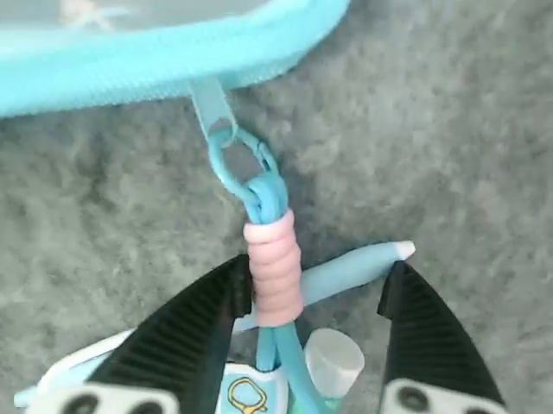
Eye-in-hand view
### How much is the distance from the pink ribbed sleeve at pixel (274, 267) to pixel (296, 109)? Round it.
5cm

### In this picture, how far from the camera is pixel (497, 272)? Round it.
13cm

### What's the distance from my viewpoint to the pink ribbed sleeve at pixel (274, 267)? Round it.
11cm

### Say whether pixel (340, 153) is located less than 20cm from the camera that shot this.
yes

